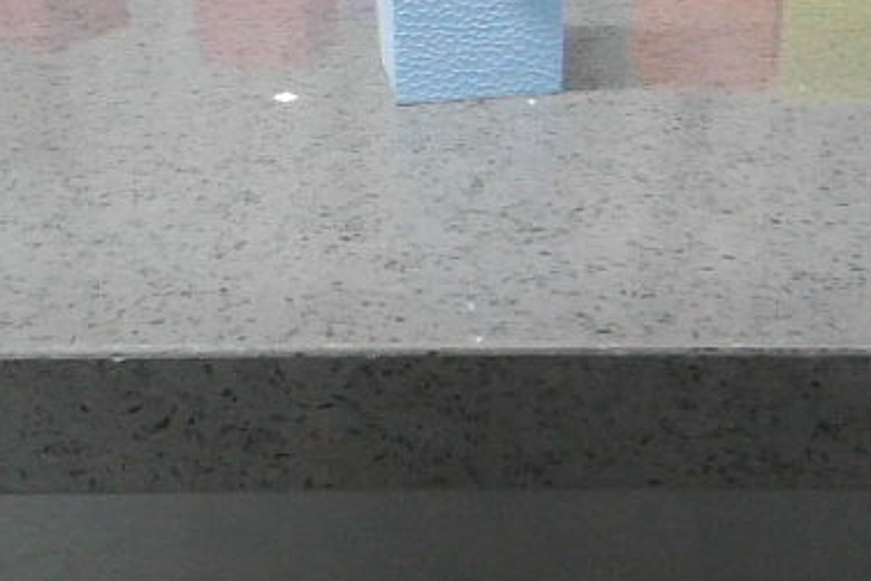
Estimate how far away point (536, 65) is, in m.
0.396
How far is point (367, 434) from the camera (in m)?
0.264
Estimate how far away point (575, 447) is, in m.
0.264
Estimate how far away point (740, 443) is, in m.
0.264
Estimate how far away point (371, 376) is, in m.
0.258
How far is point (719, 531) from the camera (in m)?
0.298
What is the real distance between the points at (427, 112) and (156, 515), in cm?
16.3
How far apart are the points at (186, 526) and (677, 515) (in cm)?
12.7
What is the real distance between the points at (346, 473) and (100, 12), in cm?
46.2
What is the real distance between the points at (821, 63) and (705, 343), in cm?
32.4
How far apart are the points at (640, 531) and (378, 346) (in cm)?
9.4
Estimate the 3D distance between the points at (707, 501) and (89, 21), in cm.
48.4
